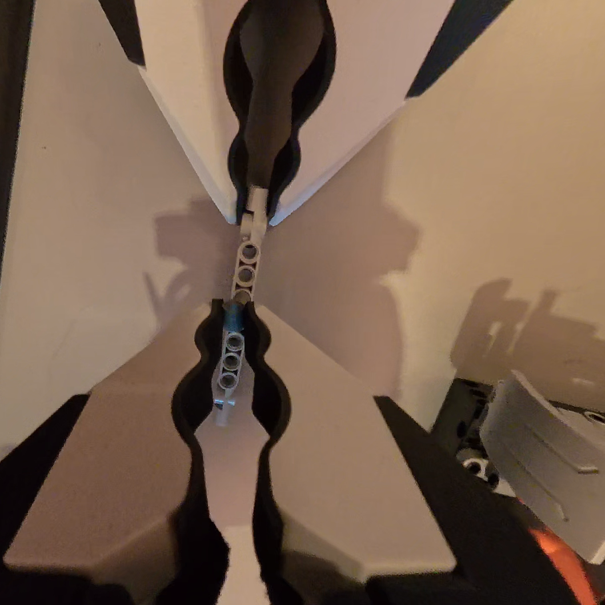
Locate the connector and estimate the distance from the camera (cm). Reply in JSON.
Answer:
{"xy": [255, 208], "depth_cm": 15.0}

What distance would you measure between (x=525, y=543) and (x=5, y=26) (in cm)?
19.8

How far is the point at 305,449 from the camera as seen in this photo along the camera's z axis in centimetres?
8.0

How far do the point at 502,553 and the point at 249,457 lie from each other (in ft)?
0.490

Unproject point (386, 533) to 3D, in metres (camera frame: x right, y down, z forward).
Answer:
(0.012, 0.034, 0.067)

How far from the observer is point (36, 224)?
6.86 inches

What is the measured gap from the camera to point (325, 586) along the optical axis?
66mm

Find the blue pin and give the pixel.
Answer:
(233, 317)

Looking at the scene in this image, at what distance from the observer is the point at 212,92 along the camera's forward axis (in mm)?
112

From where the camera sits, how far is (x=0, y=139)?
0.522 ft

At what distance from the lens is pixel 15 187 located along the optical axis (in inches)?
6.71

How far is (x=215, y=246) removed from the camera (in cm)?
17.7

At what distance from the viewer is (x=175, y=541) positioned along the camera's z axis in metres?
0.063

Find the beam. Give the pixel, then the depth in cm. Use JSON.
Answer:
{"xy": [247, 271], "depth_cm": 15.8}

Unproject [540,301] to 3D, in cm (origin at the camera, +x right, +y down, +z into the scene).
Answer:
(8.3, 0.2, 18.3)
